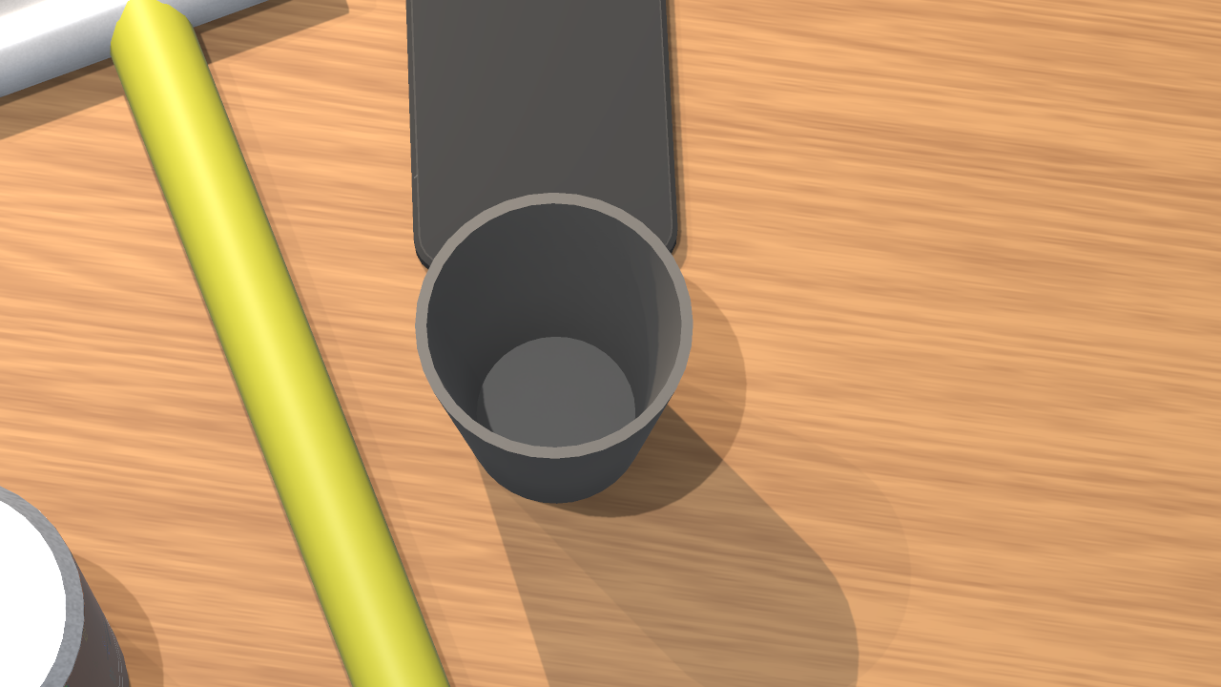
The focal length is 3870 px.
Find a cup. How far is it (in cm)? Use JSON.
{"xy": [554, 341], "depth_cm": 109.8}
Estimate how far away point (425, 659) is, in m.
1.053
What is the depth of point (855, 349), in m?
1.102
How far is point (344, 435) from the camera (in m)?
1.073
